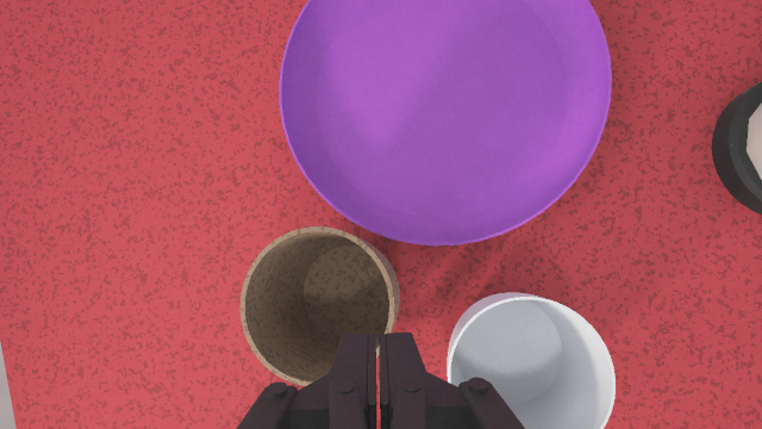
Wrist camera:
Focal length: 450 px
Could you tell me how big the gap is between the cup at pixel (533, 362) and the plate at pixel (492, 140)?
32 millimeters
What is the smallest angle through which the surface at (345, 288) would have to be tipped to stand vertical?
90°
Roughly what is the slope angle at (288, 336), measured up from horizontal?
87°
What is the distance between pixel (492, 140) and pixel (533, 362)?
143 millimeters
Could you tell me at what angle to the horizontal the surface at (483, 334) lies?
0°
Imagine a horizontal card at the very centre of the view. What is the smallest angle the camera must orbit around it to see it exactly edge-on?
81°
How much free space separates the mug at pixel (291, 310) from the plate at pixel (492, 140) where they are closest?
7 millimeters
